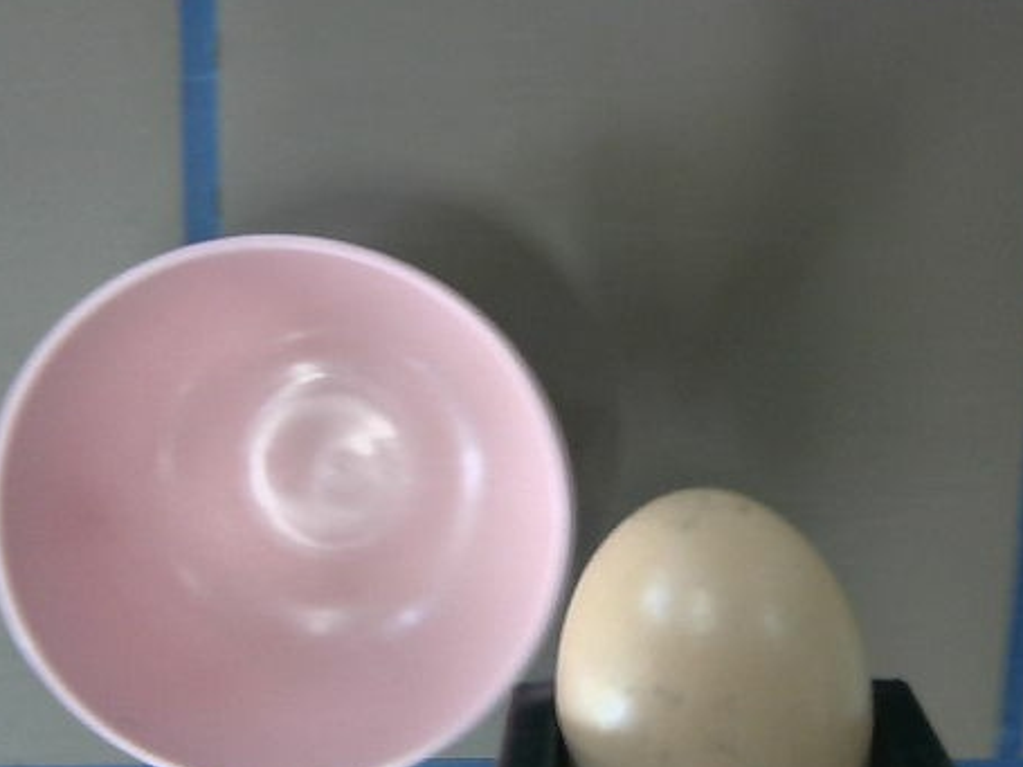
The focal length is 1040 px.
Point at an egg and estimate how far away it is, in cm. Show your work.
Position in the image: (713, 682)
Edge pixels: (556, 697), (868, 697)
Apparent size = 868 − 556 = 312 px
Actual size ≈ 4.2 cm
Depth = focal length × actual size ÷ apparent size = 1040 × 4.2 ÷ 312 = 14.0 cm
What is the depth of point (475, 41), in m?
0.273
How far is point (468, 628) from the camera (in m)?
0.280
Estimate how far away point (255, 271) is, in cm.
22.8
